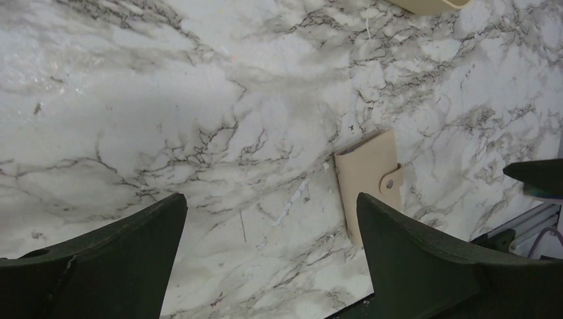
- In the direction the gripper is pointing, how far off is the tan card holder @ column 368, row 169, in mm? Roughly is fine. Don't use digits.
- ninety-six millimetres
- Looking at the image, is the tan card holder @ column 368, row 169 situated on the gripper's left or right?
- right
